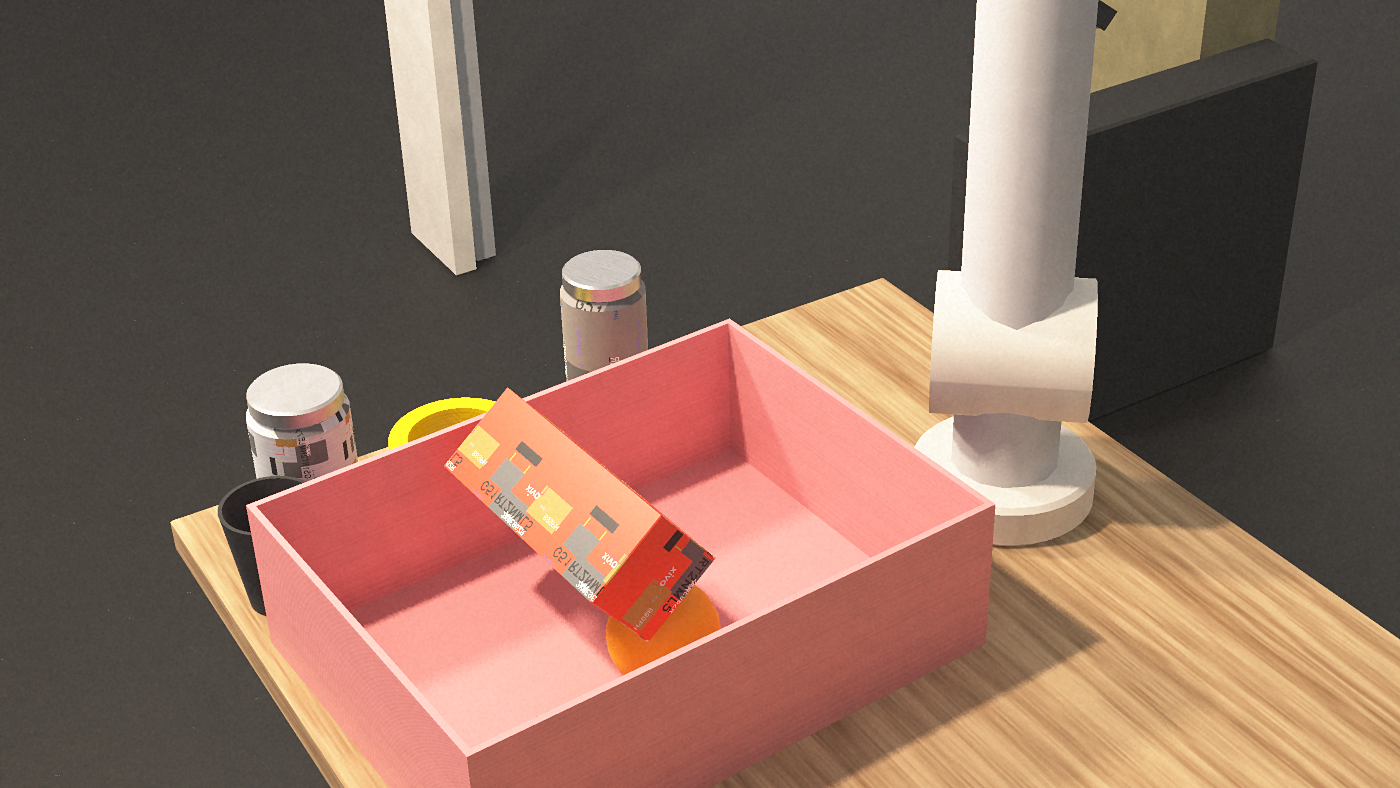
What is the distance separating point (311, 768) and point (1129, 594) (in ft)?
3.691

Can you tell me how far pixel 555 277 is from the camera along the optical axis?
3.127m

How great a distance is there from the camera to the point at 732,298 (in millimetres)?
3058

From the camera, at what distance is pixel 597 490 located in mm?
1271

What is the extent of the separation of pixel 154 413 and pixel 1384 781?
200.2 centimetres

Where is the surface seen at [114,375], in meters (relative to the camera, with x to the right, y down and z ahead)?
(-0.864, -0.027, 2.914)

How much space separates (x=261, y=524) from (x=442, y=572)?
17.8 cm

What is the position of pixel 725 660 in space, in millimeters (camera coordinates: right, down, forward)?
(16, 164, 1212)

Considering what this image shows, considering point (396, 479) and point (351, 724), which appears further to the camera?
point (396, 479)

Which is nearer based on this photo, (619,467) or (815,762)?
(815,762)

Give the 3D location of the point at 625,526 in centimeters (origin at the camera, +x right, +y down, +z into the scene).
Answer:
(-4.7, 8.3, 124.3)

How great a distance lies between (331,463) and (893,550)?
432mm

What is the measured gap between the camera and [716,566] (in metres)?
1.444

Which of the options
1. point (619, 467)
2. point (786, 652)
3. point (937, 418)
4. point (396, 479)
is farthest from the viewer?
point (937, 418)

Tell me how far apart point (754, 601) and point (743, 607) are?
0.010 metres

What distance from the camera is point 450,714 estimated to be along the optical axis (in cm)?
131.8

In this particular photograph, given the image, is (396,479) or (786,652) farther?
(396,479)

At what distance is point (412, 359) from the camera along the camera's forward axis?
2.931m

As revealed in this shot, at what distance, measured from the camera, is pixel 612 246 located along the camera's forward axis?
10.524ft

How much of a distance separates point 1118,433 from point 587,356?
1.348 metres

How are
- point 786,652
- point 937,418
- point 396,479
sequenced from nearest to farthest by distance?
point 786,652, point 396,479, point 937,418

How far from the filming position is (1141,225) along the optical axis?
2.612 metres

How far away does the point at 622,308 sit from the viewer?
1534 mm
